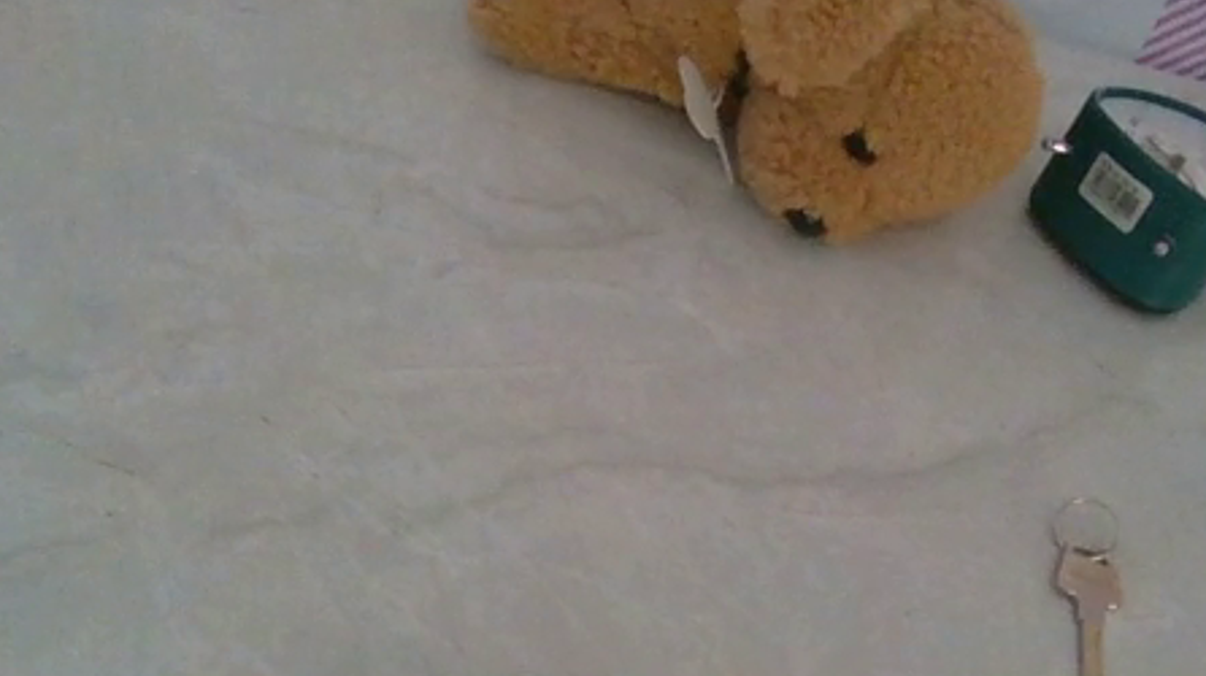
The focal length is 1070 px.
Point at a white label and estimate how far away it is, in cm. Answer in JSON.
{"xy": [1115, 193], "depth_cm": 42.8}
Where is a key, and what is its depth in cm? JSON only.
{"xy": [1085, 580], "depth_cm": 35.3}
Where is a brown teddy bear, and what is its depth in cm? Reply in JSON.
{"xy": [874, 71], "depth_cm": 37.5}
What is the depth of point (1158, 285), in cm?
43.3
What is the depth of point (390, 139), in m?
0.42
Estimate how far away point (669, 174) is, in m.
0.44
